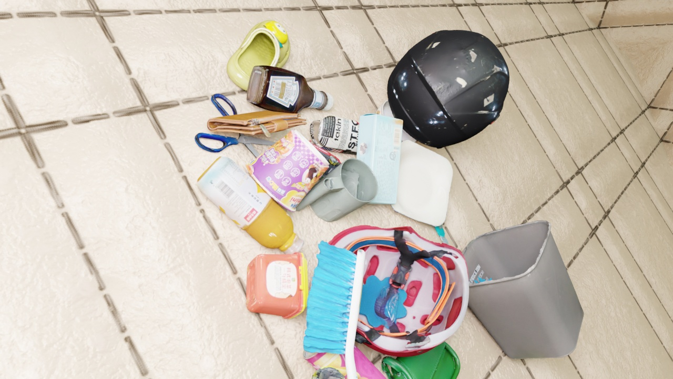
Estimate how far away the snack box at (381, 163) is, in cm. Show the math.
Opposite edges: (382, 115), (374, 203)
Physical size across the view ≈ 17.4 cm
Size in pixels = √((382 − 374)² + (203 − 115)²) = 88 px
Focal length ≈ 480 px
Distance = focal length × physical size / size in pixels = 480 × 17.4 / 88 = 94.9 cm
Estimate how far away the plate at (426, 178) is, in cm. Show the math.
Opposite edges: (428, 149), (417, 221)
Physical size across the view ≈ 15.7 cm
Size in pixels = √((428 − 417)² + (221 − 149)²) = 73 px
Distance = focal length × physical size / size in pixels = 480 × 15.7 / 73 = 103.2 cm
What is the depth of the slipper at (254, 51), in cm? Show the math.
Opposite edges: (232, 81), (285, 29)
Physical size across the view ≈ 14.0 cm
Size in pixels = √((285 − 232)² + (81 − 29)²) = 74 px
Distance = focal length × physical size / size in pixels = 480 × 14.0 / 74 = 90.8 cm
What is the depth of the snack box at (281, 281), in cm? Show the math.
Opposite edges: (285, 254), (285, 318)
Physical size across the view ≈ 9.6 cm
Size in pixels = 318 − 254 = 64 px
Distance = focal length × physical size / size in pixels = 480 × 9.6 / 64 = 72.0 cm
